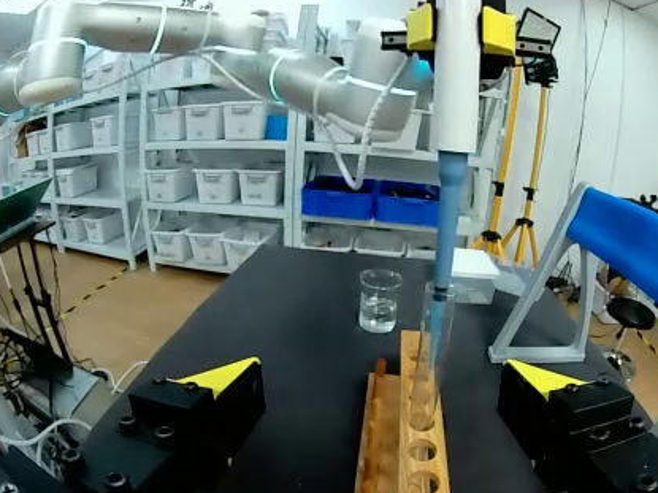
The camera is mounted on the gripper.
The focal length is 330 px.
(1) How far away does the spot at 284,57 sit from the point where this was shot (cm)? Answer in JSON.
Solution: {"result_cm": 51.2}
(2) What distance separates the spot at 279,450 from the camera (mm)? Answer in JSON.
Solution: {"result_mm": 293}
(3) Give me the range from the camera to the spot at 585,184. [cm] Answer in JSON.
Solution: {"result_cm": 31.6}
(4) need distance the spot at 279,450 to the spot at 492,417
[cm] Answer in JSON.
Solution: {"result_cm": 24.2}
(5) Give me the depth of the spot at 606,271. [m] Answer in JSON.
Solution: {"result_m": 1.728}
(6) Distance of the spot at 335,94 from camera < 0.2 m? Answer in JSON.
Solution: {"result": false}
